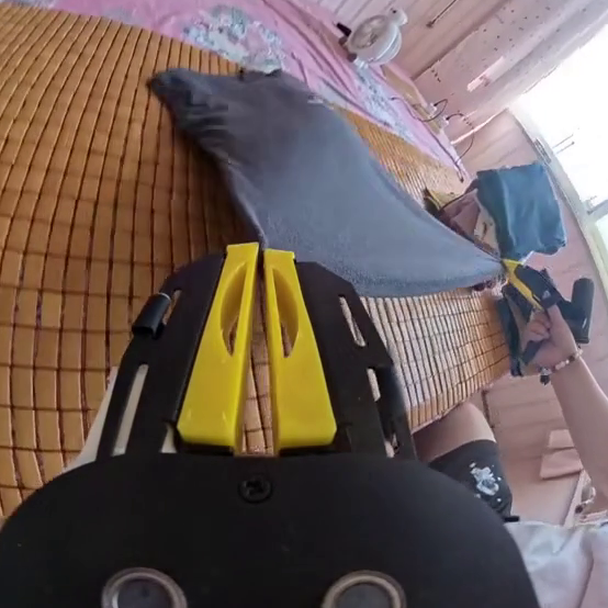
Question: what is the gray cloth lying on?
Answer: The gray cloth is lying on a brown tiled mat.

Question: How much more distant from the viewpoint is the spot at pixel [415, 425] than the spot at pixel [209, 175]?
Answer: 104 mm

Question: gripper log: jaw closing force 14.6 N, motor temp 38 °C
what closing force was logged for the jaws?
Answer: 14.6 N

Question: Pick the farther one: the spot at pixel [93, 62] or the pink sheet @ [220, 4].
Answer: the pink sheet @ [220, 4]

Question: Not the pixel distance, the real one: how far is the spot at pixel [171, 212] from the spot at pixel [415, 425]?
Answer: 480 mm

Question: What depth would a depth sensor at the camera report for the spot at pixel [522, 385]?
Answer: 1458 mm

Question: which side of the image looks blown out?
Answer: right side, at the window

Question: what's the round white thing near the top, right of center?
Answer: a small fan

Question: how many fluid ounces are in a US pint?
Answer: There are 16 US fluid ounces in a US pint.

